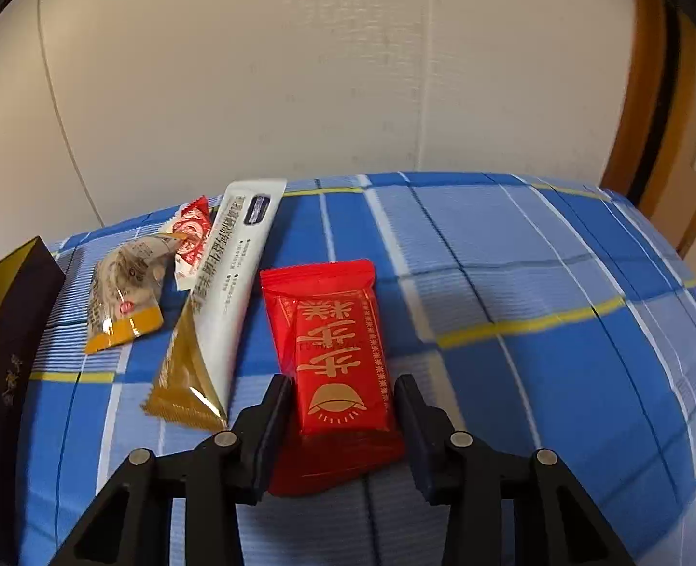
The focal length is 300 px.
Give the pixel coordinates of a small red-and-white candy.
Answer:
(191,237)

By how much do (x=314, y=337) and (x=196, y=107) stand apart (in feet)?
0.82

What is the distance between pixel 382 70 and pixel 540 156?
244 millimetres

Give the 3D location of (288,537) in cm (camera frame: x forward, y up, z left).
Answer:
(7.9, -9.5, 2.2)

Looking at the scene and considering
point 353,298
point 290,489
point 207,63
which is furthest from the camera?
point 207,63

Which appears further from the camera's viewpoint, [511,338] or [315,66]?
[315,66]

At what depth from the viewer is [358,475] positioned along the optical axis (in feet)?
0.31

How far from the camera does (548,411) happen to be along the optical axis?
10.9 centimetres

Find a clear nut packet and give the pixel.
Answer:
[121,299]

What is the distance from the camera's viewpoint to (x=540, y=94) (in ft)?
0.82

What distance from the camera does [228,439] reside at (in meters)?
0.07

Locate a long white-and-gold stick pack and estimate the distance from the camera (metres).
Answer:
[228,296], 0.142 metres

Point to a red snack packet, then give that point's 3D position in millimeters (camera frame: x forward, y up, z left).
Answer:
(338,334), at (126, -22, 4)

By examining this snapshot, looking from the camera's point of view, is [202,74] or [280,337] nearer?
[280,337]

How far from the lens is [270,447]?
0.08 meters

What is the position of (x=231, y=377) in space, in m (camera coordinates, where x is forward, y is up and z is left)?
(0.123, -0.042, 0.053)

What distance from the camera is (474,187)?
0.25m

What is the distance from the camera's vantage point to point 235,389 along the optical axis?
125mm

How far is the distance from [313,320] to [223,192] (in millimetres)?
230

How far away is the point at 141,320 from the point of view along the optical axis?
0.13 m

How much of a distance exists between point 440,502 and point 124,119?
36.5 centimetres
